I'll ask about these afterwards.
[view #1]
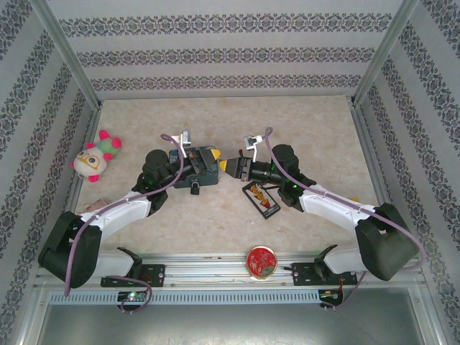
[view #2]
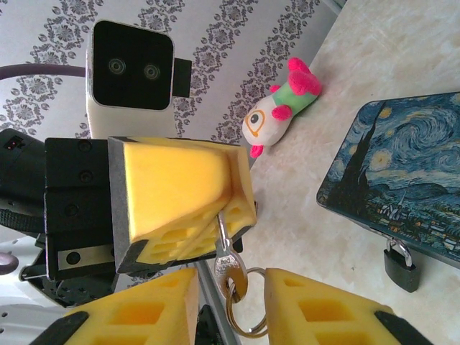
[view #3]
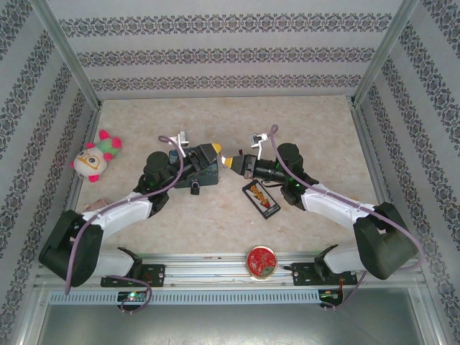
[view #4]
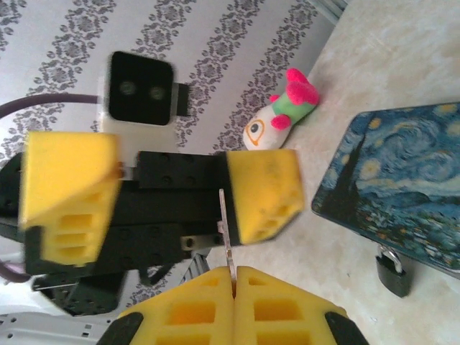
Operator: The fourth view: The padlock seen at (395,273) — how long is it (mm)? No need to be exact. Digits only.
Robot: 48
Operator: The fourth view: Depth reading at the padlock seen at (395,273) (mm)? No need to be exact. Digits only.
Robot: 254
